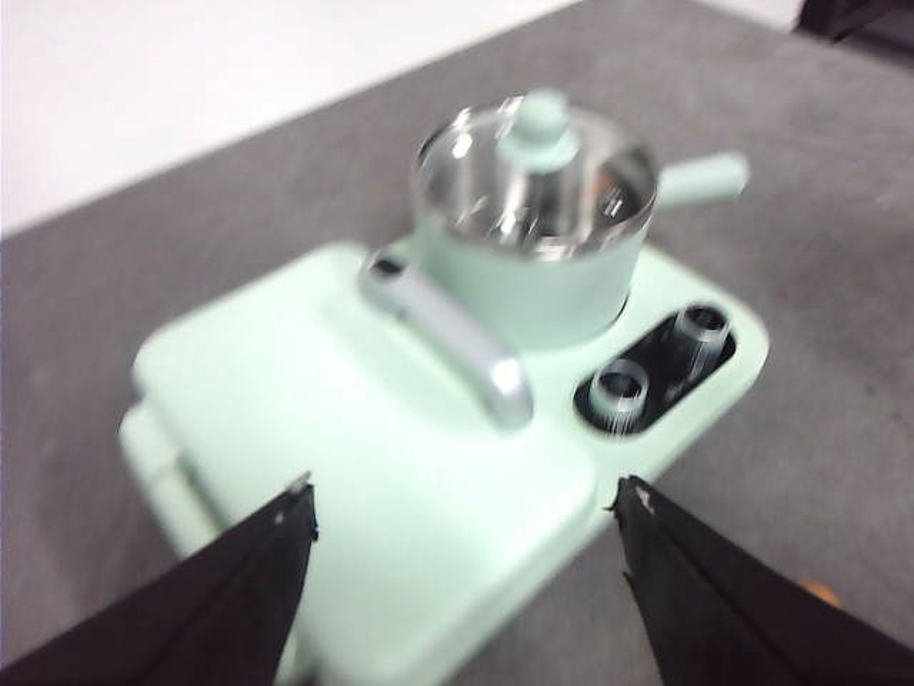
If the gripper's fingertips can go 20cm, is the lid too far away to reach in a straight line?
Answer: yep
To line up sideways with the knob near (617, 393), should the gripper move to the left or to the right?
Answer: right
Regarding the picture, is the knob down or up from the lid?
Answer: down
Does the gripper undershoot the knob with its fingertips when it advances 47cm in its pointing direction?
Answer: nope
